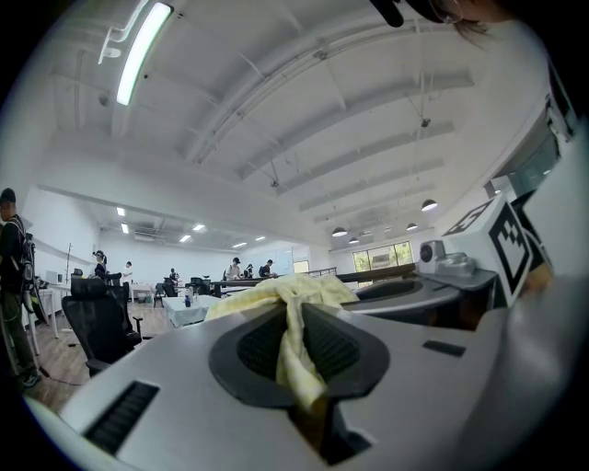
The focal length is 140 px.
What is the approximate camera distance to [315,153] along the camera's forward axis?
10.004 ft

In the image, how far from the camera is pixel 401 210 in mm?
5123

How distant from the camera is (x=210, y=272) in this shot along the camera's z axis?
17.290 feet

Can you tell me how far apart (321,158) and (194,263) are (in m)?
5.909

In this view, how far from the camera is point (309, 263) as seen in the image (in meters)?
5.416

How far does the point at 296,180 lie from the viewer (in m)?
3.995

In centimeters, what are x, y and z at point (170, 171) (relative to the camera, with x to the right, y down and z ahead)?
(-227.1, -119.7, 196.6)

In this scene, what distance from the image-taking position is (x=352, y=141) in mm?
2696

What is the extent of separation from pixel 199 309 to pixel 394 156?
521.9 centimetres

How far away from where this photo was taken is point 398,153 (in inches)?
112.84

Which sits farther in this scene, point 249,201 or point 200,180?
point 249,201

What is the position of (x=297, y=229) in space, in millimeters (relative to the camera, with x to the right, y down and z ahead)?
(234, -220, 5416)

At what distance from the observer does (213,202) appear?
8.929 ft

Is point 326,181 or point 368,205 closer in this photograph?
point 326,181

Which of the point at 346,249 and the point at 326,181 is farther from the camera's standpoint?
the point at 346,249

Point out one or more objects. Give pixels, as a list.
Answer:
- cloth [293, 307]

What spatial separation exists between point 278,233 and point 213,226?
2.033 metres

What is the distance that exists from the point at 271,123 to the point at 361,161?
252.4cm
